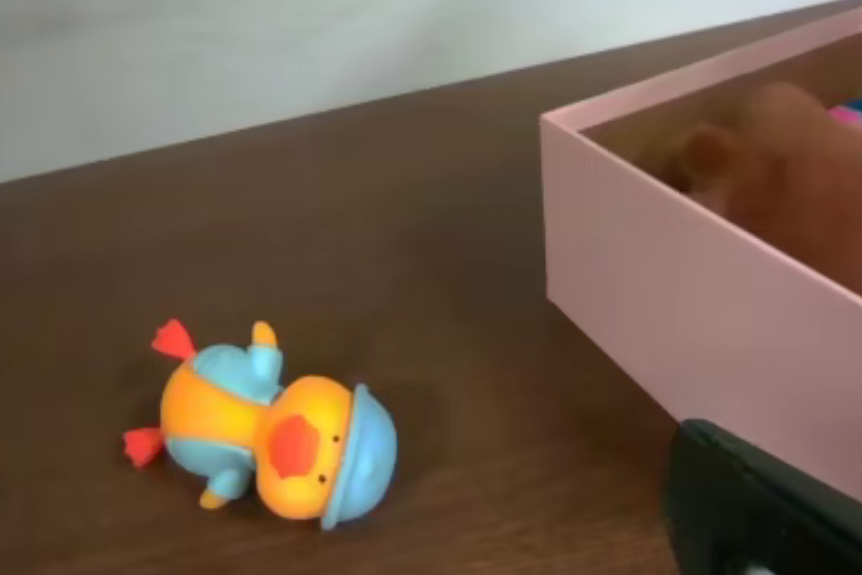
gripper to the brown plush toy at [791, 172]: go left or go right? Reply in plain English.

The lateral correction needed for the brown plush toy at [791, 172] is to the right.

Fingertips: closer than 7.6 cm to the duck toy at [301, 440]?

No.

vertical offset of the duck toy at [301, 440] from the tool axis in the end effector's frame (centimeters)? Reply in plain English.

The gripper's vertical error to the duck toy at [301, 440], expressed in its own frame, is 11.7 cm down.

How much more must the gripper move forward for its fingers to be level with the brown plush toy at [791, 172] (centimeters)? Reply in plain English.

The fingertips would draw even with the brown plush toy at [791, 172] after a forward move of 18.7 cm.

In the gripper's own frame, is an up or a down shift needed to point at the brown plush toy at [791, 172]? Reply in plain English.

In the gripper frame, the vertical direction toward the brown plush toy at [791, 172] is down.

